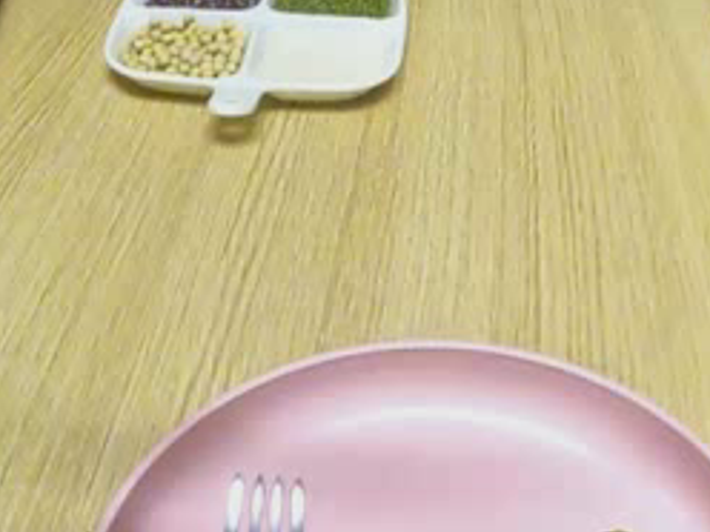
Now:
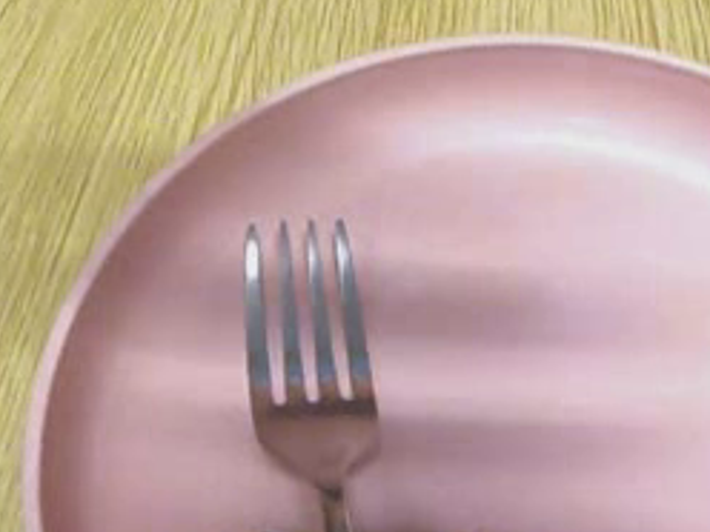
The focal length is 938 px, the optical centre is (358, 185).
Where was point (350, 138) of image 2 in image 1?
[293, 414]
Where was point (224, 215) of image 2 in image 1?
[205, 470]
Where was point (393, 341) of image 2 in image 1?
out of view
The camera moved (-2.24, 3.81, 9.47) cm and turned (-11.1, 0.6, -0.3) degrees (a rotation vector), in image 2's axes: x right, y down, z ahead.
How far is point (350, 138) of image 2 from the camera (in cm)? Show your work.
Same point in image 1: (293, 414)
Lens distortion: too large to triangulate
Depth ≈ 20.7 cm
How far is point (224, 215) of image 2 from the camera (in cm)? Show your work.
Same point in image 1: (205, 470)
Lens distortion: too large to triangulate
Depth ≈ 19.1 cm
